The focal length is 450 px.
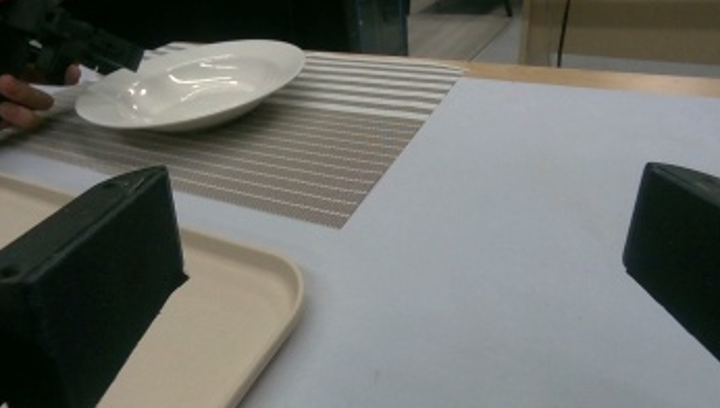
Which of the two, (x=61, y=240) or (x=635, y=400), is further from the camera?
(x=635, y=400)

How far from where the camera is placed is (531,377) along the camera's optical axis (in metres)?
0.18

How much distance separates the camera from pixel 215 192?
1.069 feet

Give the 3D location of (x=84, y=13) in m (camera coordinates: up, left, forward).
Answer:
(0.391, 0.566, 0.922)

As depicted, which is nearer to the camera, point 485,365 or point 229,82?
point 485,365

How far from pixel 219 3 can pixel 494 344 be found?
1301mm

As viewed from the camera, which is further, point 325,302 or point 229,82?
point 229,82

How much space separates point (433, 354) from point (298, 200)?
14.7 centimetres

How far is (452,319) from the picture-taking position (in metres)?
0.21

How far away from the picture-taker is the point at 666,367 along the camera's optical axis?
0.18 metres

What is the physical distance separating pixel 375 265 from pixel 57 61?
359 mm

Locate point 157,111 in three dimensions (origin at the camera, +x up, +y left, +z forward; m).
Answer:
(0.092, 0.200, 0.447)

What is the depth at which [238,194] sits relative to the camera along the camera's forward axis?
321 millimetres

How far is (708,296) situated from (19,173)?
46.4 cm

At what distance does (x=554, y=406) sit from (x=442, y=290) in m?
0.07

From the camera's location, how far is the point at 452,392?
0.18 meters

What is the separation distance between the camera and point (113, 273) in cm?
6.9

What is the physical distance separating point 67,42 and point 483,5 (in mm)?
3474

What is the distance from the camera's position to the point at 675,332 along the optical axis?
19.3 cm

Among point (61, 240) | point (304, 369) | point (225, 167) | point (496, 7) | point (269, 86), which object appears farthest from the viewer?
point (496, 7)

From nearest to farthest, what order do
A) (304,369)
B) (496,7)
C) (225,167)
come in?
(304,369) → (225,167) → (496,7)

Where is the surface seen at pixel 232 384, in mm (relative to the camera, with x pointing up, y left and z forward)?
(-76, 54, 196)

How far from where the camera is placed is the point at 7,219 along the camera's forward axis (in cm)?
32.1
